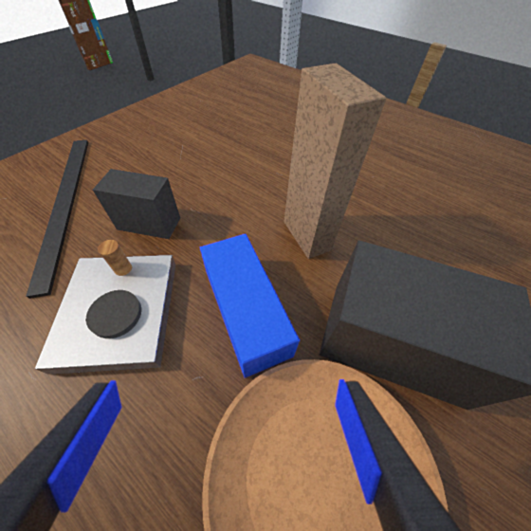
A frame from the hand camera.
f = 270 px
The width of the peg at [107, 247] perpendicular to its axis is 0.7 inches.
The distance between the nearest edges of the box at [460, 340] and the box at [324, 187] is 1.8 inches.
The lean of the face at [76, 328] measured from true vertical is 90 degrees.
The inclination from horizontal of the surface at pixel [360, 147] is 90 degrees.
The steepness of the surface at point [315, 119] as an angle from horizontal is 90 degrees.
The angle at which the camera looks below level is 55 degrees.
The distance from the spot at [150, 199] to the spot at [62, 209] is 6.3 inches.
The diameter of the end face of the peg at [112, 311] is 1.8 inches.
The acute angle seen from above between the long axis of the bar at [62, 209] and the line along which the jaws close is 78 degrees.
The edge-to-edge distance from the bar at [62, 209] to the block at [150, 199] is 2.4 inches.
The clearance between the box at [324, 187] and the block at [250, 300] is 2.6 inches.
